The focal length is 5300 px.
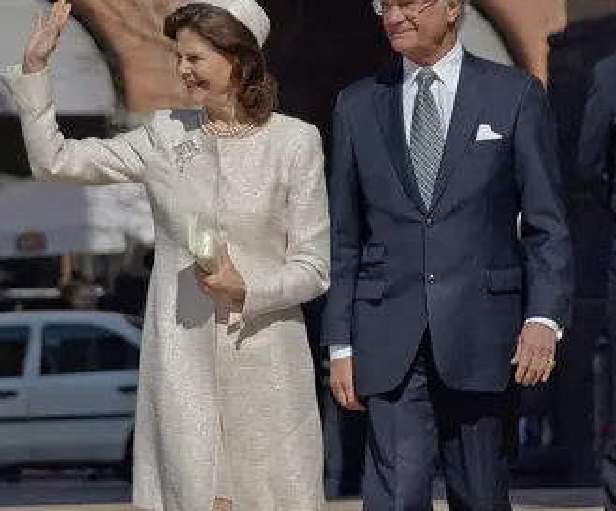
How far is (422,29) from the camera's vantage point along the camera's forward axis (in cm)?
1259

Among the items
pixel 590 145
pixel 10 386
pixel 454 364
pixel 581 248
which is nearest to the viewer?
pixel 454 364

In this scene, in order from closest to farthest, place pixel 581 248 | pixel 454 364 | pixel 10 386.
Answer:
pixel 454 364, pixel 581 248, pixel 10 386

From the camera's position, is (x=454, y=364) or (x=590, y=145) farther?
(x=590, y=145)

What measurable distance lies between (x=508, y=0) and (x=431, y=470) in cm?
5670

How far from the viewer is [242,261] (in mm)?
12708

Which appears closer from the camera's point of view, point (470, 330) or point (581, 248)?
point (470, 330)

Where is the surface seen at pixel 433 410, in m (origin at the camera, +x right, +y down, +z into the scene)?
(0.30, 0.37, 12.71)

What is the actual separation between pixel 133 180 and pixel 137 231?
140ft

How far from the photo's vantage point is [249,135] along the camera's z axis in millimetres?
12832

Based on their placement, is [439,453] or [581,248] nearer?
[439,453]

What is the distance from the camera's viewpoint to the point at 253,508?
41.5 feet

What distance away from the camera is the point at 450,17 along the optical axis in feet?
41.6

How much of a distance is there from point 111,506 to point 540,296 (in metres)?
15.0

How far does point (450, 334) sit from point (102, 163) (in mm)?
996

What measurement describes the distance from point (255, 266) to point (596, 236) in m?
17.2

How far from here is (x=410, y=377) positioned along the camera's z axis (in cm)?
1263

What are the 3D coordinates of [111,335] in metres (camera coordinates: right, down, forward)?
(-1.63, 0.67, 43.82)

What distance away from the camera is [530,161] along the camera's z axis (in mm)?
12553

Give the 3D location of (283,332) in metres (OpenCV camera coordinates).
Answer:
(-0.06, 0.19, 12.83)

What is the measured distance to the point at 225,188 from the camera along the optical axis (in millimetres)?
12753

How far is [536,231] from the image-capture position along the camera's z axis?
1260 cm

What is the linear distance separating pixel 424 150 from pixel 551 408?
18.9 metres
